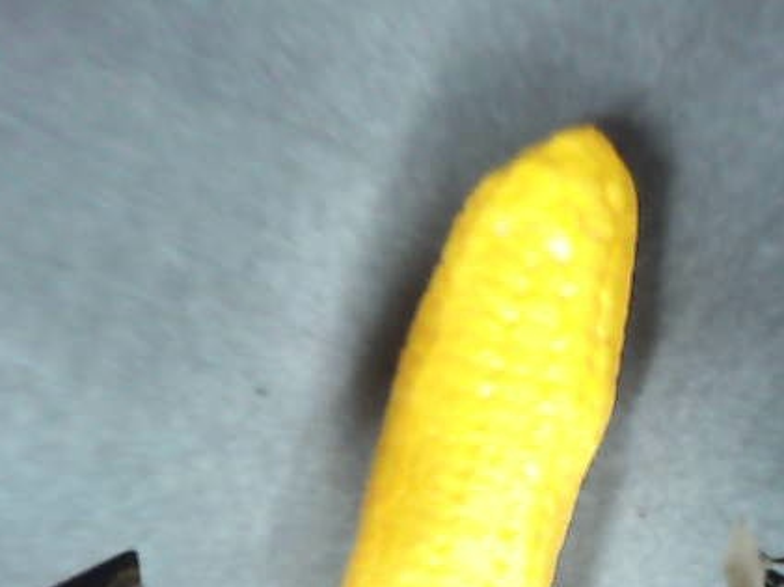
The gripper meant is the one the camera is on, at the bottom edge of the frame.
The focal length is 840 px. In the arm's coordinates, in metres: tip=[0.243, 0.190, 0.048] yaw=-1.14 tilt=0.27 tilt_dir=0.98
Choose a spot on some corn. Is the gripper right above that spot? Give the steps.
Corn: at (477, 509)
Spot straight below the gripper: (448, 563)
Error right in the picture ~ 0.005 m
Error up in the picture ~ 0.009 m
Picture right, in the arm's axes = (cos(yaw), sin(yaw)) = (cos(-1.14), sin(-1.14)) = (0.418, -0.909)
Picture up, in the arm's axes = (-sin(yaw), cos(yaw)) = (0.909, 0.418)
Move = error right * picture right + error up * picture up = 0.005 * (0.418, -0.909) + 0.009 * (0.909, 0.418) = (0.010, -0.001) m
Goal = tip + move = (0.243, 0.190) + (0.010, -0.001) = (0.253, 0.189) m
Length of the move = sqrt(0.010**2 + (-0.001)**2) = 0.010 m
Lined up (within 0.02 m)? 0.010 < 0.02, so yes
